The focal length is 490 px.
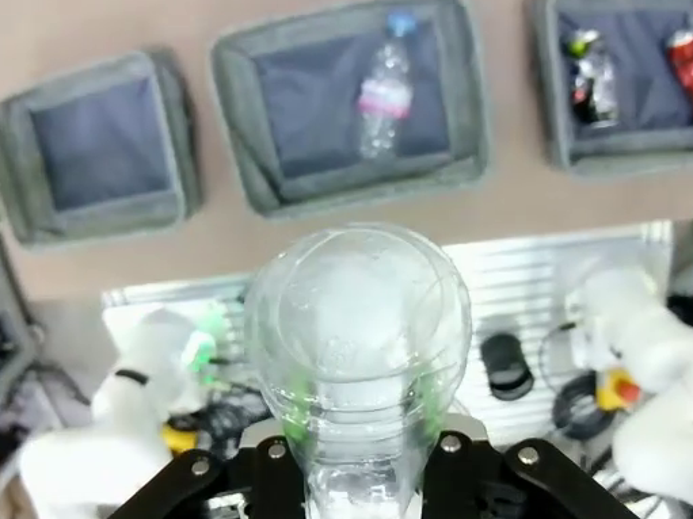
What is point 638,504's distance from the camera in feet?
2.89

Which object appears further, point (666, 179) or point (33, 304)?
point (33, 304)

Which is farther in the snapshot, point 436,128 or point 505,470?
point 436,128

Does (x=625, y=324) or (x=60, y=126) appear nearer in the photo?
(x=60, y=126)

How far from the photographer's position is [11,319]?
1.62 m

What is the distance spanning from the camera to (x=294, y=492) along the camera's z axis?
0.306 ft

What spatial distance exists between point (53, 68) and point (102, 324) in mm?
1445

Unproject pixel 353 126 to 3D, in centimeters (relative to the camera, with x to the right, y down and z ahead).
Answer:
(0.8, -16.1, 58.8)

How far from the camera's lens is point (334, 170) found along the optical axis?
61.2 centimetres

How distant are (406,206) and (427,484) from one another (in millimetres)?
548

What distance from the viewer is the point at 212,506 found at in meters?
0.10

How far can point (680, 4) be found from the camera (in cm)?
47.5

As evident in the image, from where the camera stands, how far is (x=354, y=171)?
2.001 feet

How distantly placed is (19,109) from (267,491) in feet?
2.35

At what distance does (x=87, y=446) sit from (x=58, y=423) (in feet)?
6.19

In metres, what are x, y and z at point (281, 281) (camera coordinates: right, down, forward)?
(-0.013, 0.004, 0.102)

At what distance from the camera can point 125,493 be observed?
0.55m

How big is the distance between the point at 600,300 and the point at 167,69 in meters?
0.72

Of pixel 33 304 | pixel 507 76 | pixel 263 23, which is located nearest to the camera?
pixel 263 23

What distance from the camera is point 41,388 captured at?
77.12 inches

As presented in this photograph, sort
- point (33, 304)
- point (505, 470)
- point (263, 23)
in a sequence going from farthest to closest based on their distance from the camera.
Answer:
point (33, 304) > point (263, 23) > point (505, 470)

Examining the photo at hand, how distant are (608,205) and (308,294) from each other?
24.86 inches

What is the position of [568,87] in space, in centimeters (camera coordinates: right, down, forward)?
(26.8, -20.7, 53.2)
